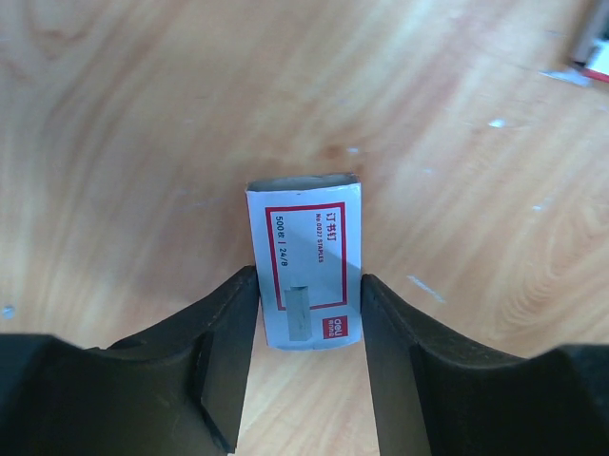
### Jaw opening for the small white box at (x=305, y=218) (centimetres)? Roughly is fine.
4 centimetres

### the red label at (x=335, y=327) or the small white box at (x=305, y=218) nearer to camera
the small white box

